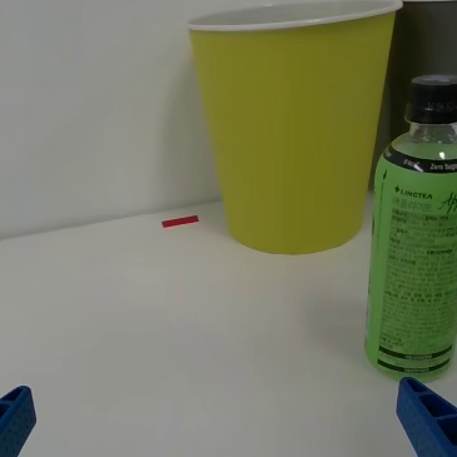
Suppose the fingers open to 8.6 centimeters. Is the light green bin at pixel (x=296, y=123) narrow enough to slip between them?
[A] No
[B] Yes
[A]
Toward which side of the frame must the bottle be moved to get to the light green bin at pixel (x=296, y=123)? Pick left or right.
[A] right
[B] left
[B]
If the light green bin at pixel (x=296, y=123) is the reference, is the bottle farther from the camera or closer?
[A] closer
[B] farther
[A]
